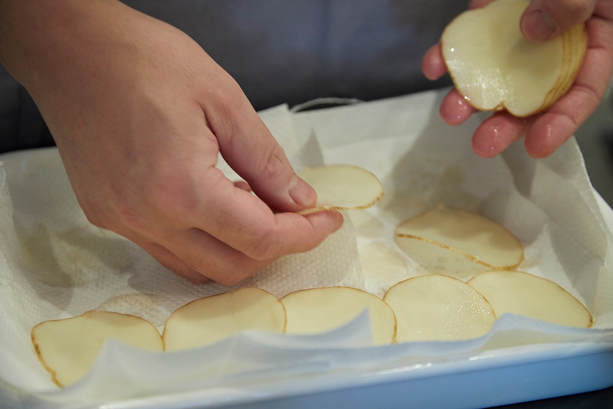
Depth estimate for the overlapping potato slice at <87, 341>, please. Round it. Don't use digits. Thirty-five centimetres.
